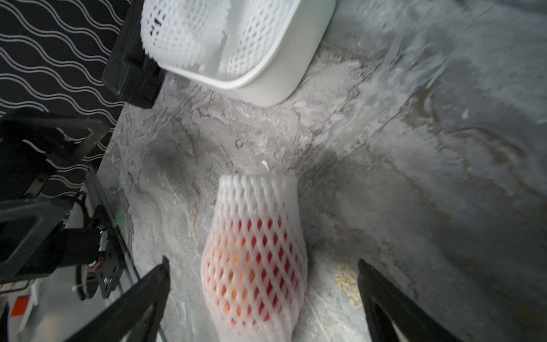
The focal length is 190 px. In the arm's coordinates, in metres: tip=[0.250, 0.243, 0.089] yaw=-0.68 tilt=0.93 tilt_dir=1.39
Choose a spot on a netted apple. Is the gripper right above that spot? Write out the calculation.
Netted apple: at (254, 257)
Going straight down, the gripper lands at: (304, 264)
Gap right in the picture ≈ -0.022 m
Gap up in the picture ≈ 0.005 m
Picture right, in the arm's axes = (cos(yaw), sin(yaw)) = (cos(-0.68), sin(-0.68)) = (0.778, -0.629)
Picture up, in the arm's axes = (-sin(yaw), cos(yaw)) = (0.629, 0.778)
Move = gap right · picture right + gap up · picture up = -0.022 · (0.778, -0.629) + 0.005 · (0.629, 0.778) = (-0.014, 0.018) m
Goal = tip + move = (0.250, 0.243) + (-0.014, 0.018) = (0.236, 0.261) m
Length of the move = √((-0.014)² + 0.018²) = 0.023 m
Lined up (within 0.02 m)? 0.023 ≥ 0.02, so no
